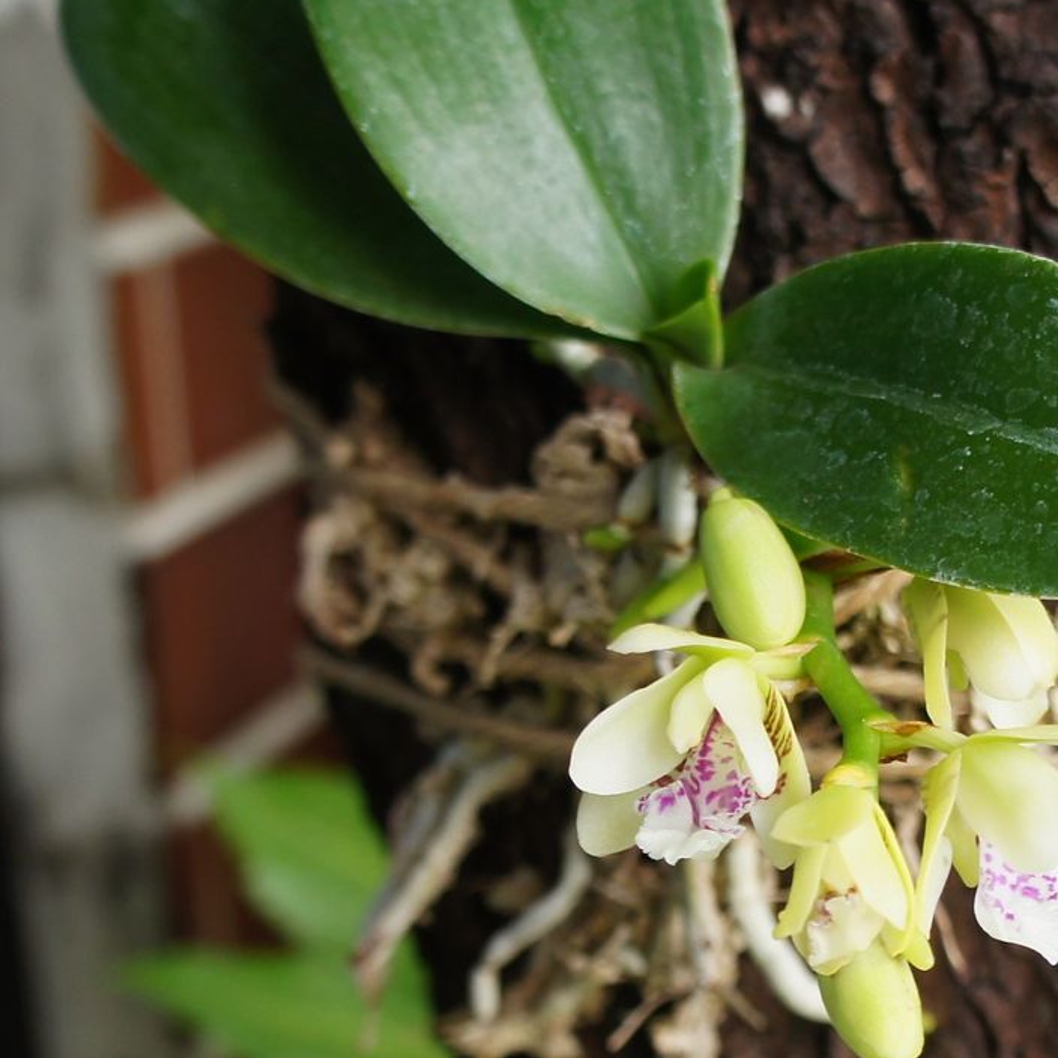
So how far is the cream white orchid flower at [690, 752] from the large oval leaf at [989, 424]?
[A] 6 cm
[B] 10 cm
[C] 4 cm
C
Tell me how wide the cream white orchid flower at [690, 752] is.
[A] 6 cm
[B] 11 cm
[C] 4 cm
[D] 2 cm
D
